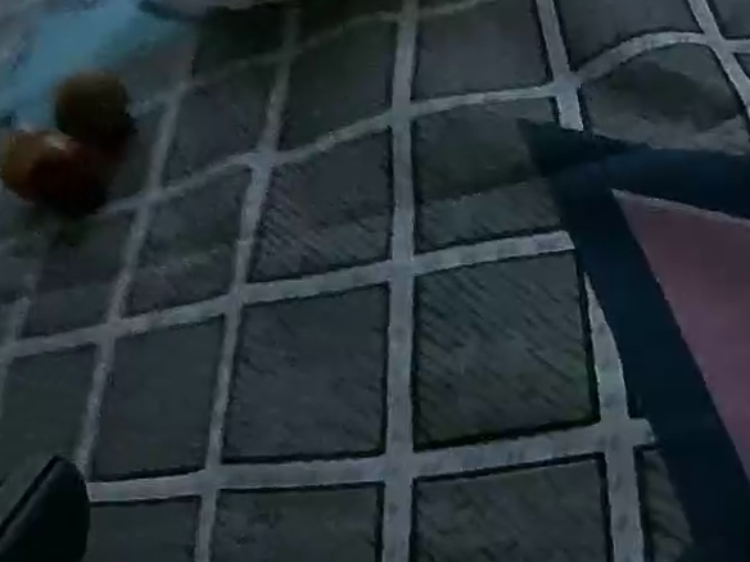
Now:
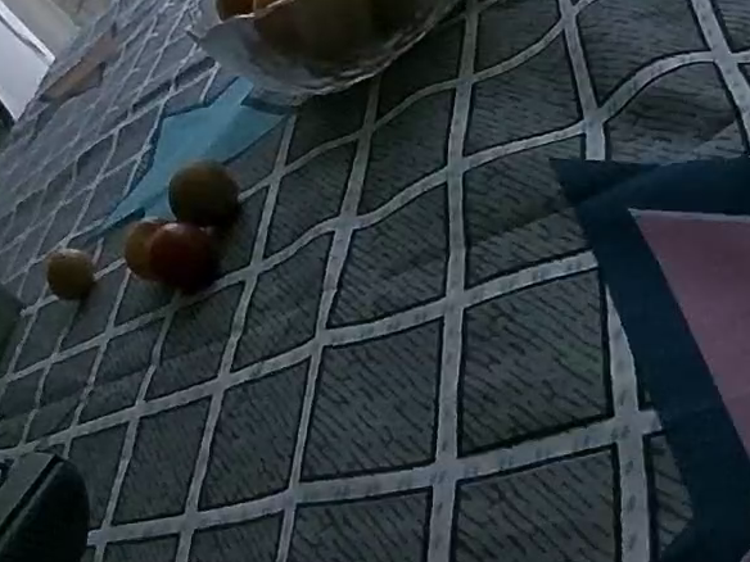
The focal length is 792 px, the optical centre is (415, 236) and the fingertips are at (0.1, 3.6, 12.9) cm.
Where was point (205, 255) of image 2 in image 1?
[93, 177]
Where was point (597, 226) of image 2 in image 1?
[574, 204]
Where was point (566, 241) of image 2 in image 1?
[538, 216]
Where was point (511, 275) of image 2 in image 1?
[472, 246]
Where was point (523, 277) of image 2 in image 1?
[486, 251]
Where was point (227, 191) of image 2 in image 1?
[121, 106]
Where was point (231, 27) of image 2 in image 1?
out of view
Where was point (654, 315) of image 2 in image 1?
[642, 314]
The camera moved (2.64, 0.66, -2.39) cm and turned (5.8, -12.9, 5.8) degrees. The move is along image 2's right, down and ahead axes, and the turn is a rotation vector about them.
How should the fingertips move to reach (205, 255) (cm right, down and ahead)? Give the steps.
Same point in image 1: (93, 177)
Lens distortion: too large to triangulate
Estimated depth ≈ 26.1 cm
Right of the camera ≈ -7.1 cm
Down from the camera ≈ 0.6 cm
Offset = (right, down, depth) - fingertips = (-7.1, 0.6, 26.1) - (0.1, 3.6, 12.9) = (-7.2, -3.0, 13.2) cm
If I closed now, would that point be between the fingertips? no
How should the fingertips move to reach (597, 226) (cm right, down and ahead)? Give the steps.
Same point in image 1: (574, 204)
Lens distortion: small
With the camera's turn undone = (574, 204) rotated by (-5.8, 12.9, -5.8) degrees = (771, 258)
Disparity in x = 771 - 597 = 174 px
Pixels from centre = 771 - 415 = 356 px
Depth = (focal length * move right - pixels from centre * move ahead) / disparity = (792 * 2.64 - 356 * (-2.39)) / 174 = (2090.88 - (-850.84)) / 174 = 2941.72 / 174 = 16.9 cm
Right of the camera = (x - centre x) * depth / focal length = (597 - 415) * 16.9 / 792 = 3.9 cm
Down from the camera = (y - centre y) * depth / focal length = (226 - 236) * 16.9 / 792 = -0.2 cm
Offset = (right, down, depth) - fingertips = (3.9, -0.2, 16.9) - (0.1, 3.6, 12.9) = (3.8, -3.8, 4.0) cm
If I closed now, would that point be between the fingertips? no
